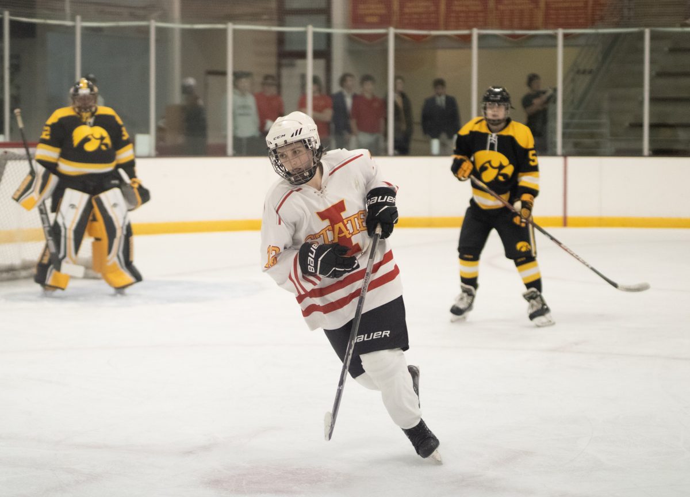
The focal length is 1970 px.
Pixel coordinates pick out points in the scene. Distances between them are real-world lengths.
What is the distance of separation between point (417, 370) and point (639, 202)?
1239 centimetres

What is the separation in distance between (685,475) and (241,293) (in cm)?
638

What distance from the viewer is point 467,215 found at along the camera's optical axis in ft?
31.1

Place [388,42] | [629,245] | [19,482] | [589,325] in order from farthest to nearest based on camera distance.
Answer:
1. [388,42]
2. [629,245]
3. [589,325]
4. [19,482]

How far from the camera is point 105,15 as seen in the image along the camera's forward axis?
59.4ft

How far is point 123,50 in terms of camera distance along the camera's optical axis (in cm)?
1703

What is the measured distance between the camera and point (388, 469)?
5129 mm

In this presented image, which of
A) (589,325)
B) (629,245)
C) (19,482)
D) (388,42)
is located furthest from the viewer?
(388,42)

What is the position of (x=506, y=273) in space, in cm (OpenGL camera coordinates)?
(104, -16, -1270)

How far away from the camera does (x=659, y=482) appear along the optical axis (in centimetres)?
485

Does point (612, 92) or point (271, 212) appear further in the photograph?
point (612, 92)

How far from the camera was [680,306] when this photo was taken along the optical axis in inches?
397

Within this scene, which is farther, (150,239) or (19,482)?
(150,239)

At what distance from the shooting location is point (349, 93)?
715 inches

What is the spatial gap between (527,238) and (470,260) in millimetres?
350

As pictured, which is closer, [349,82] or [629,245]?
[629,245]

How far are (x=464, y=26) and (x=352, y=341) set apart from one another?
15.1 m

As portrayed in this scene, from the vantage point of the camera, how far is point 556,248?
49.4ft

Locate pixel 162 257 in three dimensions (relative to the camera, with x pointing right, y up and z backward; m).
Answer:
(-1.31, -0.07, -14.12)

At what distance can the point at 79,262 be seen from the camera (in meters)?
12.4

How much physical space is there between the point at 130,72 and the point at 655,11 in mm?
5027

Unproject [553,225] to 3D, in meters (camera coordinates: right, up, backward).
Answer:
(1.91, 0.21, -18.06)

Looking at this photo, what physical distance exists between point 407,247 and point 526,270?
6.11 m
